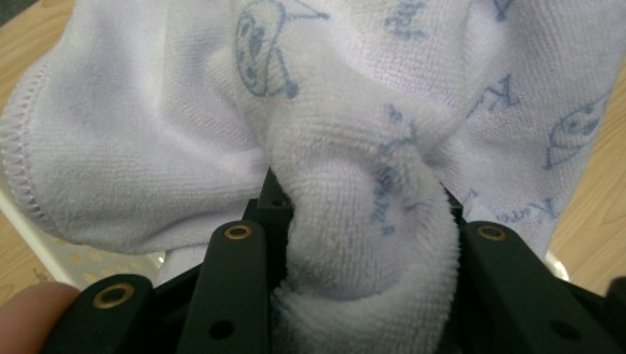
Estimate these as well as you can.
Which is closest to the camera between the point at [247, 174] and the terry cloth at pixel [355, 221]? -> terry cloth at pixel [355, 221]
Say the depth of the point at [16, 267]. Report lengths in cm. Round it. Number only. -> 25
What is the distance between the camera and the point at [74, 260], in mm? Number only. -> 186
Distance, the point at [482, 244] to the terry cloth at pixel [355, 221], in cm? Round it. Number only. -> 3
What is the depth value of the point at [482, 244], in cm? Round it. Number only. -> 7
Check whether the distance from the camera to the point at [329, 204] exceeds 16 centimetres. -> No.
